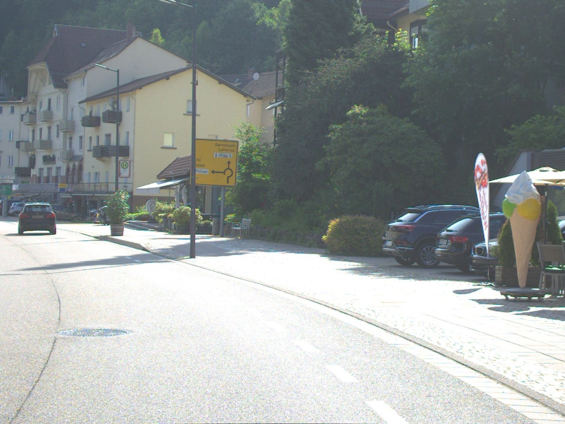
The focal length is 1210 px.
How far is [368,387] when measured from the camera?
995 cm

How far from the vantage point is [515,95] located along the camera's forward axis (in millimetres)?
39709

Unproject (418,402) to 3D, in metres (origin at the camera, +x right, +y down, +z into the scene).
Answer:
(1.02, 1.42, 9.11)

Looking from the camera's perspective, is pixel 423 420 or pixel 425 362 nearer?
pixel 423 420

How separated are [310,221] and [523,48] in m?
10.3

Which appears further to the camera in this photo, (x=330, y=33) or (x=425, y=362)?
(x=330, y=33)

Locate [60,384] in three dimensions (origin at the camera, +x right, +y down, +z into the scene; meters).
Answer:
(-1.82, 1.41, 9.94)

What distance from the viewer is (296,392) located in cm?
949

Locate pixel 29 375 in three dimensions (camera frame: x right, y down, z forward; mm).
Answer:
(-2191, 1403, 10447)

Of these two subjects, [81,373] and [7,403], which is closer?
[7,403]

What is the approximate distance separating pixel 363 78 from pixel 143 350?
110 ft

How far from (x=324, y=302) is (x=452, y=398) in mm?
9098

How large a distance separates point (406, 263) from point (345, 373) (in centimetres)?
2127

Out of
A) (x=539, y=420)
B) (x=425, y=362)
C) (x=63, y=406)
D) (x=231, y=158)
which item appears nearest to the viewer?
(x=539, y=420)

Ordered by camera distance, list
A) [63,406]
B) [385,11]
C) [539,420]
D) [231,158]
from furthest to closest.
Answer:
[385,11]
[231,158]
[63,406]
[539,420]

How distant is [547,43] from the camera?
39.9 meters

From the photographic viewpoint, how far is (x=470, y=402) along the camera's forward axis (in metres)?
9.16

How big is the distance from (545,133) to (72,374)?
26.3 m

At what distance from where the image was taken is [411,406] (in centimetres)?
891

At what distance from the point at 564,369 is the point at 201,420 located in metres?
4.19

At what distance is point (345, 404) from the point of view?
353 inches

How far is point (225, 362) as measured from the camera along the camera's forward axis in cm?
1135

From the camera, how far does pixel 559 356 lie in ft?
39.5
